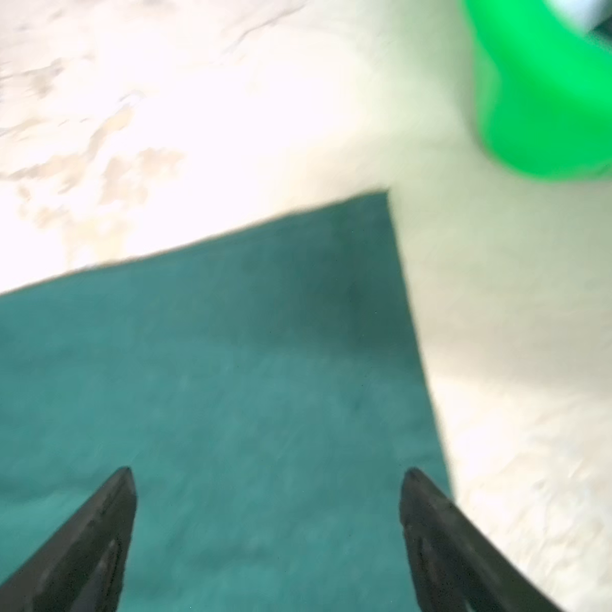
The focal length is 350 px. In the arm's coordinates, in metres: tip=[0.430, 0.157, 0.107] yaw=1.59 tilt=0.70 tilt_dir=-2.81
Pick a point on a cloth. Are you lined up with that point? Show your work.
Cloth: at (221, 364)
Going straight down, the gripper lands at: (306, 439)
Offset right in the image ≈ -0.045 m
Offset up in the image ≈ 0.036 m
Image right, in the arm's axes = (cos(yaw), sin(yaw)) = (cos(1.59), sin(1.59)) = (-0.019, 1.000)
Image up, in the arm's axes = (-sin(yaw), cos(yaw)) = (-1.000, -0.019)
Move = offset right × image right + offset up × image up = -0.045 × (-0.019, 1.000) + 0.036 × (-1.000, -0.019) = (-0.035, -0.046) m
New position = tip + move = (0.430, 0.157) + (-0.035, -0.046) = (0.395, 0.111) m
Length of the move = √((-0.035)² + (-0.046)²) = 0.058 m
Lined up (within 0.02 m)? 0.058 ≥ 0.02, so no
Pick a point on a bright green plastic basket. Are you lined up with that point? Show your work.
Bright green plastic basket: at (585, 109)
Going straight down, the gripper lands at: (306, 439)
Offset right in the image ≈ 0.082 m
Offset up in the image ≈ 0.087 m
Image right, in the arm's axes = (cos(yaw), sin(yaw)) = (cos(1.59), sin(1.59)) = (-0.019, 1.000)
Image up, in the arm's axes = (-sin(yaw), cos(yaw)) = (-1.000, -0.019)
Move = offset right × image right + offset up × image up = 0.082 × (-0.019, 1.000) + 0.087 × (-1.000, -0.019) = (-0.089, 0.080) m
New position = tip + move = (0.430, 0.157) + (-0.089, 0.080) = (0.341, 0.237) m
Length of the move = √((-0.089)² + 0.080²) = 0.120 m
Lined up (within 0.02 m)? 0.120 ≥ 0.02, so no
